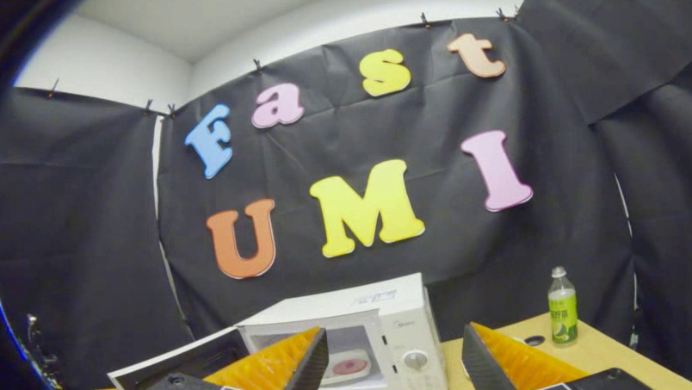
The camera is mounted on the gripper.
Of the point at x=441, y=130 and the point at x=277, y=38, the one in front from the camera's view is the point at x=441, y=130.
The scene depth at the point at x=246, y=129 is 1062mm.
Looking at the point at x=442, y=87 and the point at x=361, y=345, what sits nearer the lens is the point at x=361, y=345.
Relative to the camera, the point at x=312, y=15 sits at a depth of 1331mm.
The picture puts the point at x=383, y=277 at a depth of 817mm.
